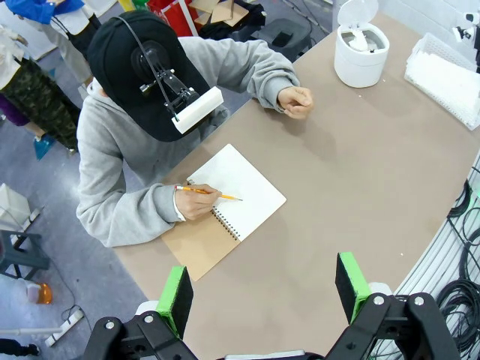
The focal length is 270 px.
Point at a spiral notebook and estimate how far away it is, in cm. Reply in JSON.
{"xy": [199, 243], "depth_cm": 61.2}
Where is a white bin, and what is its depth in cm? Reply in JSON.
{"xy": [361, 63], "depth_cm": 58.8}
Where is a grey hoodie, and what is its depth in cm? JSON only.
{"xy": [117, 217], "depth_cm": 59.4}
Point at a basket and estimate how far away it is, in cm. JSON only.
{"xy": [429, 44], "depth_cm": 64.8}
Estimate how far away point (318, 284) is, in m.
0.537
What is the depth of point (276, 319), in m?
0.528
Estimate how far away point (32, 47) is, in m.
2.403
